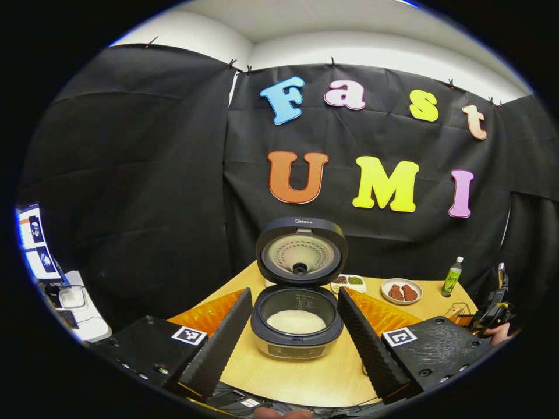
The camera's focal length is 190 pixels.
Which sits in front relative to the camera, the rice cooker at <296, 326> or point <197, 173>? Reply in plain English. Looks like the rice cooker at <296, 326>.
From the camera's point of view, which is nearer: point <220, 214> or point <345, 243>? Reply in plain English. Going with point <345, 243>.
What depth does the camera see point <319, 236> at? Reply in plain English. Roughly 37.1 cm from the viewpoint.
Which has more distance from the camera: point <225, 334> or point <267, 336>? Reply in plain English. Point <267, 336>.
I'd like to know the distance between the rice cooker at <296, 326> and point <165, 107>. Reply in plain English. Estimated: 108.1 cm.
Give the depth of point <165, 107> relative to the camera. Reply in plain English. Approximately 61.3 cm.
